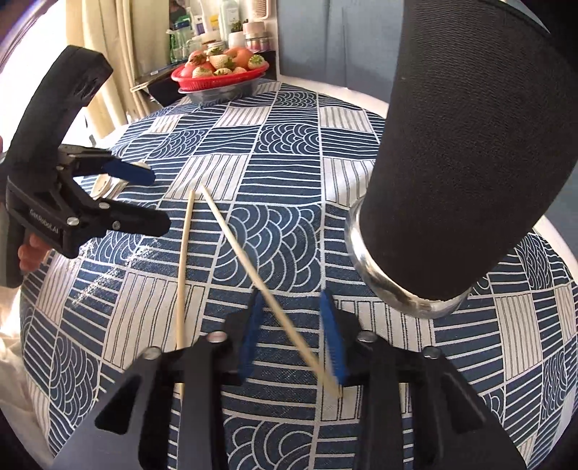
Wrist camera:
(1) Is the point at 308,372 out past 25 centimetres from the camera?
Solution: No
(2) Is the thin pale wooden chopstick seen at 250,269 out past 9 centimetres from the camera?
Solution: Yes
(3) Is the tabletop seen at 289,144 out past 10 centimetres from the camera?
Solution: Yes
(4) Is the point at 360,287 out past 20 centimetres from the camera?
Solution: No
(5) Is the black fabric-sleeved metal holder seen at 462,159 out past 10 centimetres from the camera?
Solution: No
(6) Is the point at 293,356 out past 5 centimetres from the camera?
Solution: Yes
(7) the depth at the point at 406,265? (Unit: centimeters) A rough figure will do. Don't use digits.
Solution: Eleven centimetres
